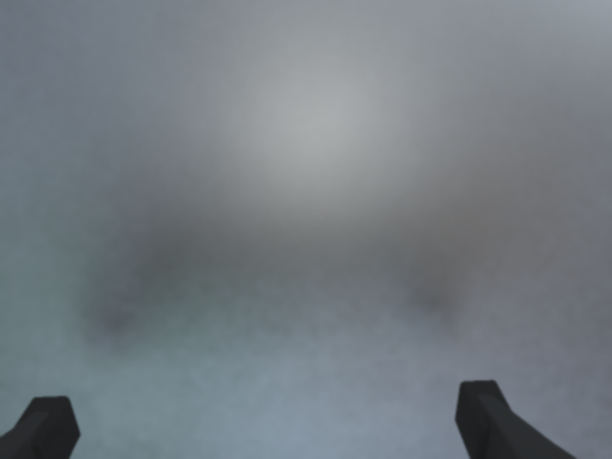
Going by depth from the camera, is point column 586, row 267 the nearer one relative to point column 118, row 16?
no

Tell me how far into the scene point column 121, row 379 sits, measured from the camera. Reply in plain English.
It's roughly 5.6 in from the lens.

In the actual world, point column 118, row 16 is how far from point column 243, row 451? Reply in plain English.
It's about 5.2 in.

